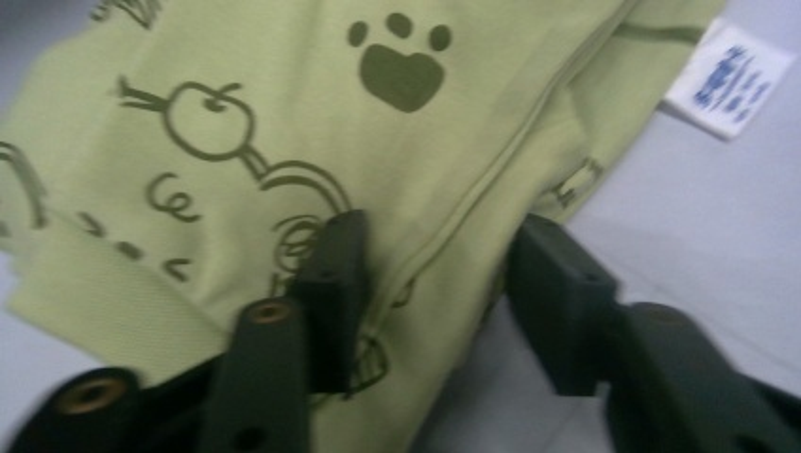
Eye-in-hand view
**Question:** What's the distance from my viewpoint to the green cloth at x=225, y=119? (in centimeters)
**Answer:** 10.2

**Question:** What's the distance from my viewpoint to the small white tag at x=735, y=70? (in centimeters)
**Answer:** 10.7

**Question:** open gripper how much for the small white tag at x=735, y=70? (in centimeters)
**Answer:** 2.1

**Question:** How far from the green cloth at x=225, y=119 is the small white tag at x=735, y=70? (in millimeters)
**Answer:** 133

